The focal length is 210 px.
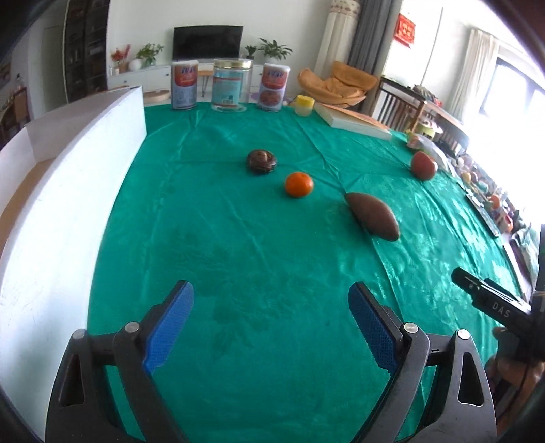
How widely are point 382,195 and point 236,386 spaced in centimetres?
32.6

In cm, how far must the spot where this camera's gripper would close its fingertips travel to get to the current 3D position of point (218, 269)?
6.5

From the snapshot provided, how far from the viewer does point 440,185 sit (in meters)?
0.409

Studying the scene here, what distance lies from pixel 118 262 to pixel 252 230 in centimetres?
14.0

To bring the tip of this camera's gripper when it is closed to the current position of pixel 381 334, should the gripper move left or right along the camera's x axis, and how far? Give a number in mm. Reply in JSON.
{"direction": "right", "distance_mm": 46}

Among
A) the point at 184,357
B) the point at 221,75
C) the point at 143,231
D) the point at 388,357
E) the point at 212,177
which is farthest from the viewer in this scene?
the point at 221,75

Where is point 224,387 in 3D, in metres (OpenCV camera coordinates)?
(-0.032, 0.114, 0.114)

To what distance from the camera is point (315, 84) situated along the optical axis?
69.36 inches

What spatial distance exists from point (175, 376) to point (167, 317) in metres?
0.079

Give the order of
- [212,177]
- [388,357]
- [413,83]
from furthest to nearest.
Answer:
[413,83], [212,177], [388,357]

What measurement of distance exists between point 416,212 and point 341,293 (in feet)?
0.759

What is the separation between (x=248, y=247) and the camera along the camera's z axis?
199mm

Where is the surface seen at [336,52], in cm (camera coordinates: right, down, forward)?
(83.7, -218.3, 189.6)

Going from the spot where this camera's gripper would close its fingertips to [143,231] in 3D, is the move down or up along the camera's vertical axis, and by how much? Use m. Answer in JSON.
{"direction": "up", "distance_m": 0.029}

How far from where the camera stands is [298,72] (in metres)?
2.313

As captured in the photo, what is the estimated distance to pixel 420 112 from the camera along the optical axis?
1.406 metres

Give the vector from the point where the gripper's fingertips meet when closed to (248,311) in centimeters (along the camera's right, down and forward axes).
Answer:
(-1.6, 3.4, 2.7)

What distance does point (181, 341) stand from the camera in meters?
0.130

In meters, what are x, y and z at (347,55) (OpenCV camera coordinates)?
(1.015, -2.211, 1.924)

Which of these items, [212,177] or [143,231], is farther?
[212,177]

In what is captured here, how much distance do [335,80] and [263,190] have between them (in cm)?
243.1

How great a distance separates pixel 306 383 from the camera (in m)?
0.123

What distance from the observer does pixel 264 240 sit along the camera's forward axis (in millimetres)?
207

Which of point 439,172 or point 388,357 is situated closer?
point 388,357

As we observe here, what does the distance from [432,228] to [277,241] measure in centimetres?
27.3

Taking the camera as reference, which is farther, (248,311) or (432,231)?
(432,231)

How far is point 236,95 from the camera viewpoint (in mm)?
403
